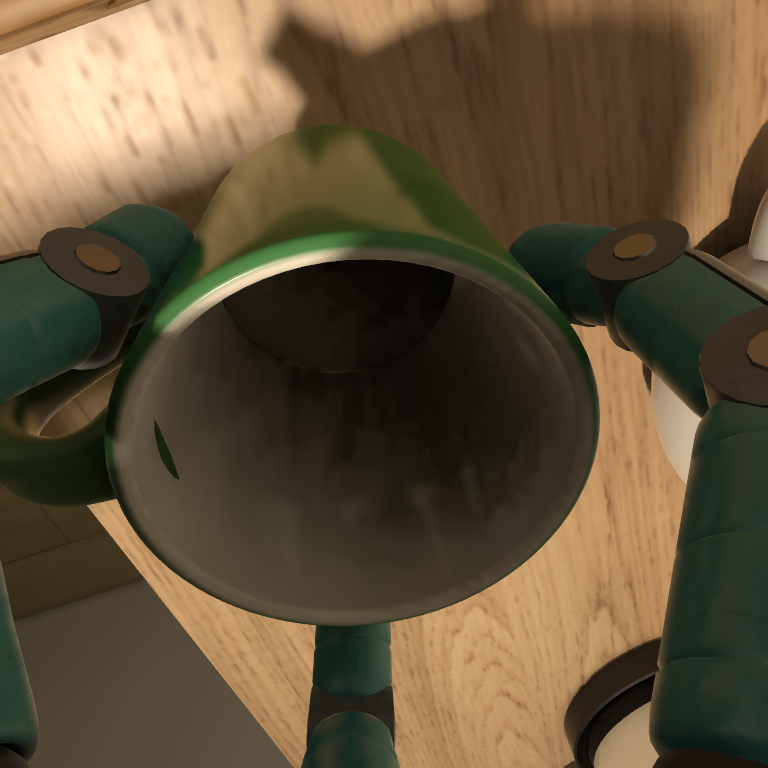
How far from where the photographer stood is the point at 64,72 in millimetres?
220

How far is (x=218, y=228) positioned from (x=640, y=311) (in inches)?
2.67

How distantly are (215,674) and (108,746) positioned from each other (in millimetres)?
227

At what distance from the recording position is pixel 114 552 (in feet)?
4.836

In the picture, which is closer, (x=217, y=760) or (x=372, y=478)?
(x=372, y=478)

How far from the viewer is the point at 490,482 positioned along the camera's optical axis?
0.429 ft

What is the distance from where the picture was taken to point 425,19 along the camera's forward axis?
0.226m

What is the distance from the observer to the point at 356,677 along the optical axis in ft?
0.429

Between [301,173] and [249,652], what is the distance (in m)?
0.366

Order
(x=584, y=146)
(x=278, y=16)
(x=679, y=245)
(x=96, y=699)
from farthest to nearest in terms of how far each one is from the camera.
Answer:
(x=96, y=699) → (x=584, y=146) → (x=278, y=16) → (x=679, y=245)

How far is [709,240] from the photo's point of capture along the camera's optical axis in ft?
0.945

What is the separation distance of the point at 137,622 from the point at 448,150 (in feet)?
4.807

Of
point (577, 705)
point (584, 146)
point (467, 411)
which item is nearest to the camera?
point (467, 411)

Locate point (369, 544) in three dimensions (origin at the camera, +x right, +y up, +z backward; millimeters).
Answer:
(-3, -35, -134)

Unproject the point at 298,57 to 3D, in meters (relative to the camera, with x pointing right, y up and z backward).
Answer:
(-0.032, 0.121, -0.227)

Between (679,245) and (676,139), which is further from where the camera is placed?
(676,139)

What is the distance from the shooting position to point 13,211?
0.793ft

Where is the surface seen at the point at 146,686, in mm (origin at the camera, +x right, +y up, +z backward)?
(-491, -625, -1271)

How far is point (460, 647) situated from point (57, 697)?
49.64 inches

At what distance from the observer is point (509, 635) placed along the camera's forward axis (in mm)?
427

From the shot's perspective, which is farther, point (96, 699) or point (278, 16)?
point (96, 699)

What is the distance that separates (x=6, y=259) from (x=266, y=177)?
49 millimetres

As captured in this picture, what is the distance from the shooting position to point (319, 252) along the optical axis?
79 millimetres
